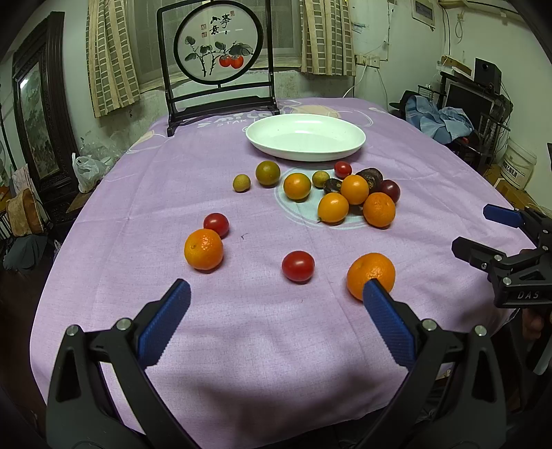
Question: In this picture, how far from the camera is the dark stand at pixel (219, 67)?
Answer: I'd estimate 20.4 inches.

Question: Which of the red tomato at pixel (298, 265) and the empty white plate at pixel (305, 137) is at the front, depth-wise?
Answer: The nearer one is the red tomato.

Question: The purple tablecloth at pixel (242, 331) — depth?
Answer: Estimated at 6.2 inches.

